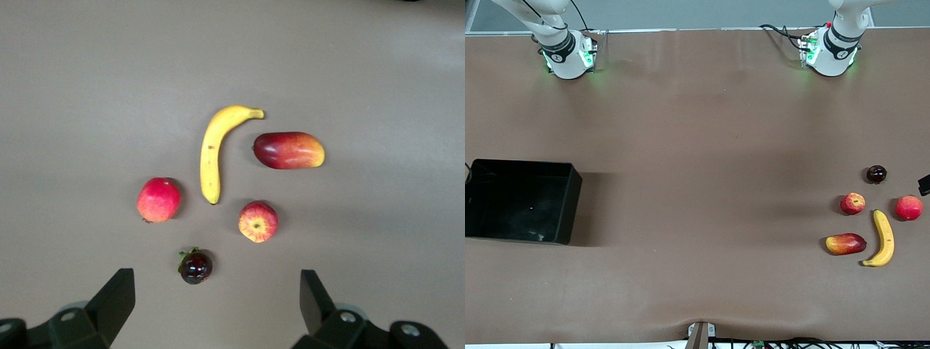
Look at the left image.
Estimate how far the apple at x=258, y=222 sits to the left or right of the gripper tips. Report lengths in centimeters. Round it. right 5 cm
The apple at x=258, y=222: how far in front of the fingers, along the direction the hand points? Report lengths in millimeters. 311 mm
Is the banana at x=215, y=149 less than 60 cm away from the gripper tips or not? yep
